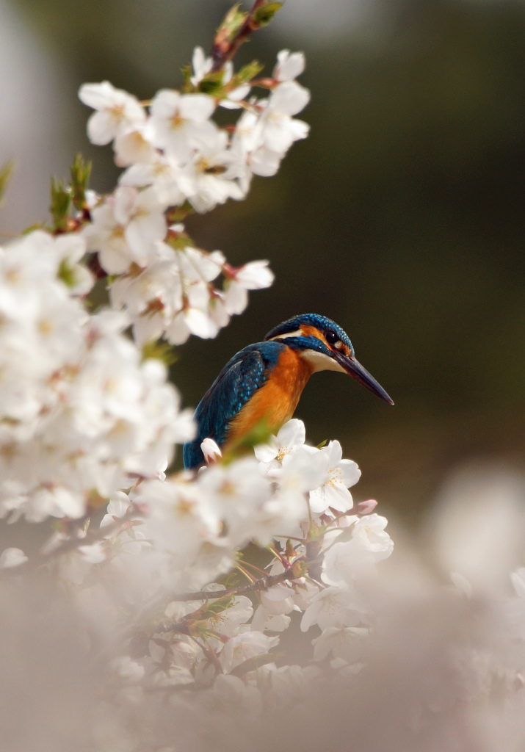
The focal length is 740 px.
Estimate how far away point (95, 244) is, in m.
0.181
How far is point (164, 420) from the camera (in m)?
0.169
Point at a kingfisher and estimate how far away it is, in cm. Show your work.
Position in the image: (272, 381)
Edge pixels: (184, 444), (345, 333)
Size in the image = √((345 - 184)² + (444 - 333)²) = 196 px
Actual size ≈ 10.2 cm
Depth = focal length × actual size / size in the image = 740 × 10.2 / 196 = 38.5 cm
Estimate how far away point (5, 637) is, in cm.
17.0
